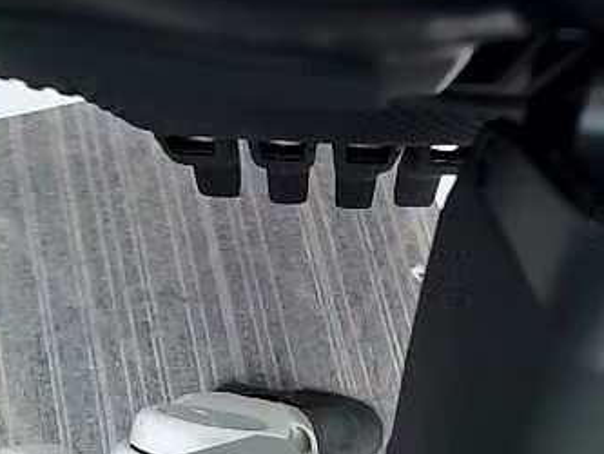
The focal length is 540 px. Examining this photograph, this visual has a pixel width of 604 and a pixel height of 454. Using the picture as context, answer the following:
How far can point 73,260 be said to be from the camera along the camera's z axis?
64.7cm

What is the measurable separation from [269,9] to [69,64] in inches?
0.95

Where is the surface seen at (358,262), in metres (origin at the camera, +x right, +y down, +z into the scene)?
(0.066, 0.041, 0.624)

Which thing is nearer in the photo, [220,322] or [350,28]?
[350,28]

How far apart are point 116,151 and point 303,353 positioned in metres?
0.335

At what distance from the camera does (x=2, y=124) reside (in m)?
0.689

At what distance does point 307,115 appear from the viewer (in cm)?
8.0

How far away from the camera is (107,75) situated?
0.205 feet

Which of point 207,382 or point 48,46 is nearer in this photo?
point 48,46

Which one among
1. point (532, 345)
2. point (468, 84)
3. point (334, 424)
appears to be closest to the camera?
point (532, 345)

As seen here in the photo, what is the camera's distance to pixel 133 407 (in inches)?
23.73

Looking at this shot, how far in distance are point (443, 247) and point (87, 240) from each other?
64.8 centimetres

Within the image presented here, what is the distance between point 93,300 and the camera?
2.080 feet

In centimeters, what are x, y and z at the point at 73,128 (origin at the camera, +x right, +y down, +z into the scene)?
(-28.1, -12.1, 68.8)

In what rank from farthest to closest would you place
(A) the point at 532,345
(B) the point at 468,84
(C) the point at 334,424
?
(C) the point at 334,424, (B) the point at 468,84, (A) the point at 532,345

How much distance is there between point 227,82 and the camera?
63mm

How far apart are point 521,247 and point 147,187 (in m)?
0.653

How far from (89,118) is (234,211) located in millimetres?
218

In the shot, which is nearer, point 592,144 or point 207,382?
point 592,144

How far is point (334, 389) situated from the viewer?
1.955 ft

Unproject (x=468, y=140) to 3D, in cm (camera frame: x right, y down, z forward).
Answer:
(2.4, -1.3, 7.9)

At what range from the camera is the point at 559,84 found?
5.1cm
